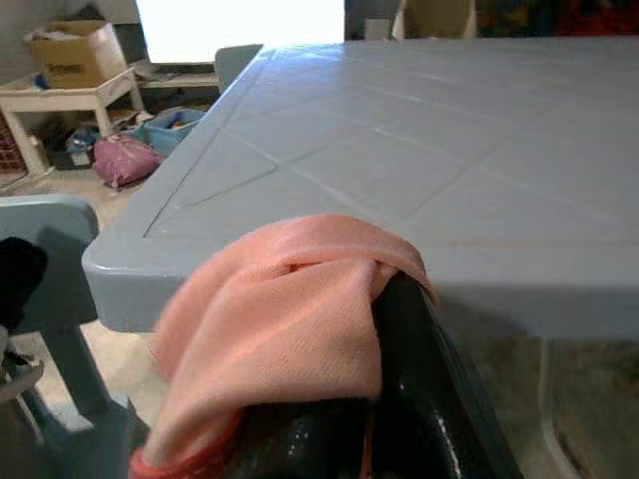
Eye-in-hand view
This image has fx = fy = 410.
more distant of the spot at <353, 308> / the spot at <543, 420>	the spot at <543, 420>
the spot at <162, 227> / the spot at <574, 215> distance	24.2 centimeters
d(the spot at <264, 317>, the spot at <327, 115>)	36.1 centimeters
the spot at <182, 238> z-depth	22.1 centimeters
